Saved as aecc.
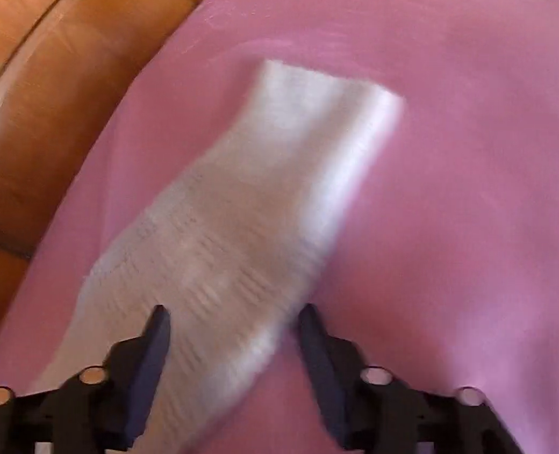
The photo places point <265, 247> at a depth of 130 millimetres.
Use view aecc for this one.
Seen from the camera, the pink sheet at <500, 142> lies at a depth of 94 millimetres.
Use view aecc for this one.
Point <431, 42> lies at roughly 123 millimetres from the camera.
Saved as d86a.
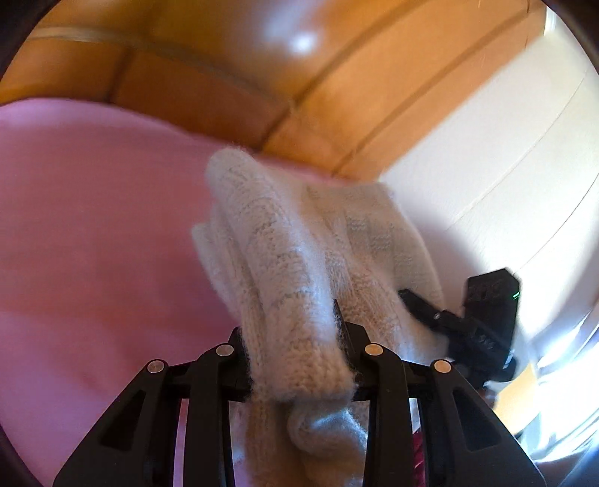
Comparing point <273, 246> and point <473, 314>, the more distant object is point <473, 314>.
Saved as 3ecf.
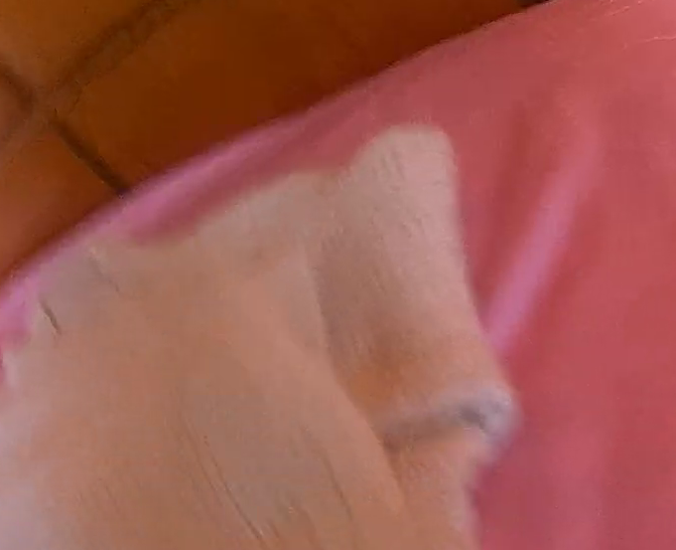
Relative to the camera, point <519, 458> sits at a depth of 177 millimetres.
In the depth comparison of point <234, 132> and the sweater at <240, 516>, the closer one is the sweater at <240, 516>.
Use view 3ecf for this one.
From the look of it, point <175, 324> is 299 millimetres from the camera.
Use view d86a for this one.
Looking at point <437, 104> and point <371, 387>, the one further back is point <437, 104>.
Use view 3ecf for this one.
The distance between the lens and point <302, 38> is 471 millimetres.
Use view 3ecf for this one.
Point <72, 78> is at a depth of 471 millimetres.
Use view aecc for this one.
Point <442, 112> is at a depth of 109 millimetres.
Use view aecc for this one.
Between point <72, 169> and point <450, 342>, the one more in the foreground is point <450, 342>.
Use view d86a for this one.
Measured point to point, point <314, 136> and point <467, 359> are 592 millimetres apart.
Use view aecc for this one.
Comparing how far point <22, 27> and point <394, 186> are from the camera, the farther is point <22, 27>.
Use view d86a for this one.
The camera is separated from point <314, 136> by 566 millimetres.
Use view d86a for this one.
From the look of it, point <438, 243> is 939 millimetres from the camera.
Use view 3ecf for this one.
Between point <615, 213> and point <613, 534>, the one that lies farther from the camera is point <615, 213>.
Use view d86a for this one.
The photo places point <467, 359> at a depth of 123 millimetres.
